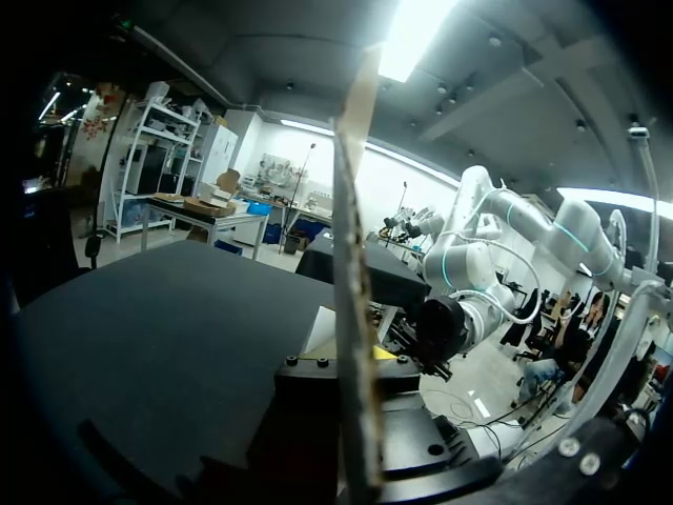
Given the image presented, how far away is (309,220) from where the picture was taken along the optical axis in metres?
4.17

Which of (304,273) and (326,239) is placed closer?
(304,273)

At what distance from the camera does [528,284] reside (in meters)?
4.14

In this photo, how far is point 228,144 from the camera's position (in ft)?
10.53

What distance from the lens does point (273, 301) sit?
1.656 ft

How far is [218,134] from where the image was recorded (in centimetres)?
272.4

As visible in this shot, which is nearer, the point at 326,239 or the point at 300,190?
the point at 326,239

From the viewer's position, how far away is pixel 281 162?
14.151 feet

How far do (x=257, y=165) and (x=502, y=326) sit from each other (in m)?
6.12

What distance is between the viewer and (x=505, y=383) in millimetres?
1559

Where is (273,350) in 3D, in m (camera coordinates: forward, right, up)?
(0.338, -0.123, -0.153)

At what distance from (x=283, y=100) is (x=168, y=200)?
3693 mm

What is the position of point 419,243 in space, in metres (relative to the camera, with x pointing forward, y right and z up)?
(4.001, 1.359, 0.317)

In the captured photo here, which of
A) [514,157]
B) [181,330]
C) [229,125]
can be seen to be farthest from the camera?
[229,125]

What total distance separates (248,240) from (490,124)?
14.701ft

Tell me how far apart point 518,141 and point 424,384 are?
3.94 m

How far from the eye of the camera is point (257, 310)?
0.44 meters

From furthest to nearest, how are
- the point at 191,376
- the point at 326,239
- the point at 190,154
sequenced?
the point at 190,154, the point at 326,239, the point at 191,376

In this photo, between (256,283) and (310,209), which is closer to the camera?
(256,283)

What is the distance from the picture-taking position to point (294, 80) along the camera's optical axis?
3.04 meters

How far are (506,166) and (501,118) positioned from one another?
181.8 cm

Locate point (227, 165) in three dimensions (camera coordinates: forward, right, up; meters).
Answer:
(3.529, -2.285, 1.821)

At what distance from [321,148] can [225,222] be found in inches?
150.54
